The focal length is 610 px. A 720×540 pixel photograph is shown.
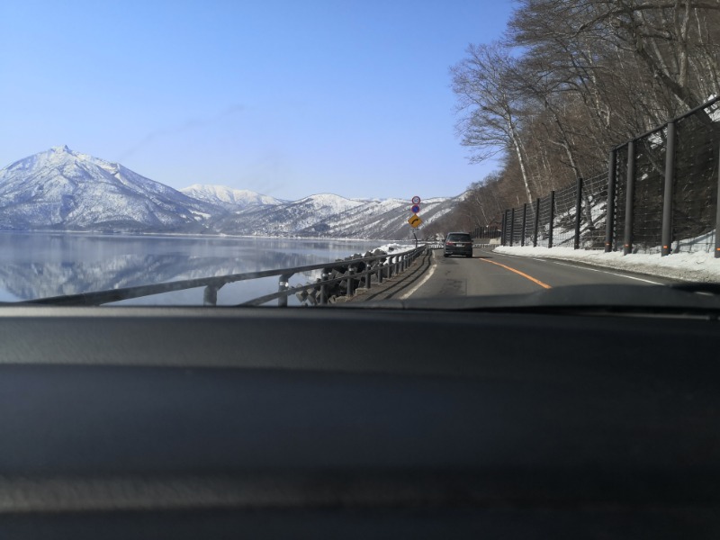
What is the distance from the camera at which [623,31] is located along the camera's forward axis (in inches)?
1059

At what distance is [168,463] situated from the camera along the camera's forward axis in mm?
1577

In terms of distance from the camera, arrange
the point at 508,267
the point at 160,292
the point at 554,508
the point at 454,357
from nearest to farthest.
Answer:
the point at 554,508 < the point at 454,357 < the point at 160,292 < the point at 508,267

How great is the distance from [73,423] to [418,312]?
1.18 meters

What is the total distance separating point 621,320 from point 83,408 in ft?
5.80

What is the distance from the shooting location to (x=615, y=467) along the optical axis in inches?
62.0

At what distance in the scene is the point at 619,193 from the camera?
26.3 meters

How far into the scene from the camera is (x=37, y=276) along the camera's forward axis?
422 centimetres

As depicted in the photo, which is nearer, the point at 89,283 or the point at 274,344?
the point at 274,344

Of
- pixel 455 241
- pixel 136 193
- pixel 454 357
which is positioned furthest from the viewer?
pixel 455 241

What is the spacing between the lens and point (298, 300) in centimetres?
1156

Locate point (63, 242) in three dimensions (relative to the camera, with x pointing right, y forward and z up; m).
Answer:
(-4.12, 8.52, 0.38)

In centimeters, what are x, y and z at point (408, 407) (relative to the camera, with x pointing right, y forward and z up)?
(14, 173, -39)

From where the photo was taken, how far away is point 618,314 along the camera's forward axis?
230 cm

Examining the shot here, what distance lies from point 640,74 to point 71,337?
35690mm

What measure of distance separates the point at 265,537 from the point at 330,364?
1.95 ft

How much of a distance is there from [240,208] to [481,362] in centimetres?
2434

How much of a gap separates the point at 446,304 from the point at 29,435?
1.55 m

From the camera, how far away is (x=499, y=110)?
50.4m

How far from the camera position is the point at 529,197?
55.4m

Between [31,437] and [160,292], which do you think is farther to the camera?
[160,292]

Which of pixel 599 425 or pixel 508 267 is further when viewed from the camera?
pixel 508 267

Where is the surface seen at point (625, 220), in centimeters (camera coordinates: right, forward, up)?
(1044, 2406, 193)
